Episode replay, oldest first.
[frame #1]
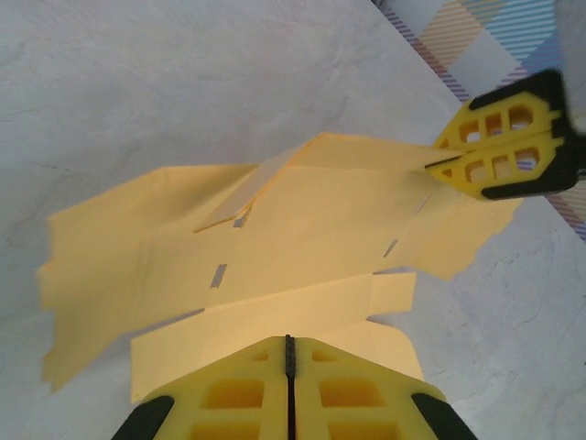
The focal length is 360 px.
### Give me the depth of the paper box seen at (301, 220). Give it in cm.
19.9

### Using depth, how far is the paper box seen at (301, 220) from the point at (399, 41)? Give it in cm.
55.1

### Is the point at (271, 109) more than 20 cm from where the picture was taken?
Yes.

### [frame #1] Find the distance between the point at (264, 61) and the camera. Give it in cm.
44.5

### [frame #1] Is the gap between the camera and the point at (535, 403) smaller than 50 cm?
Yes.

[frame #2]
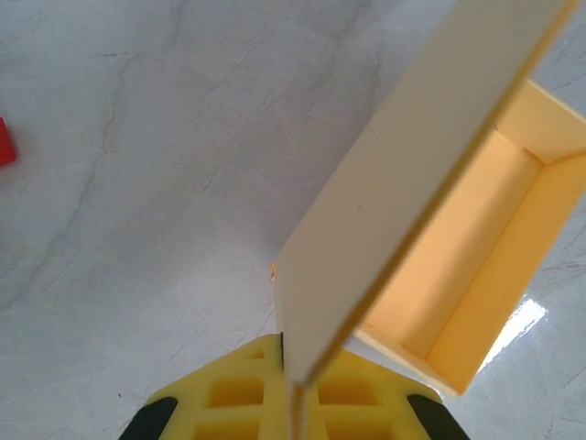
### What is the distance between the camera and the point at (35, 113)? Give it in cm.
24.0

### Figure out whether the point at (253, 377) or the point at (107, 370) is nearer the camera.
point at (253, 377)

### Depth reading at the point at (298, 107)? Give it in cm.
24.0

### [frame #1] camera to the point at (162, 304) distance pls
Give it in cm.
19.5

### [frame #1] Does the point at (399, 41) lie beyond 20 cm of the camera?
Yes.

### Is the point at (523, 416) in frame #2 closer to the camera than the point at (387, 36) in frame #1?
Yes.

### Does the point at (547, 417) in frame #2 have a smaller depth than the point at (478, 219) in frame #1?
Yes.

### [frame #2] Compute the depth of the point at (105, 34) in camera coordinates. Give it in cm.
24.6

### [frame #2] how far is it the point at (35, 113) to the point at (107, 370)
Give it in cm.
17.7

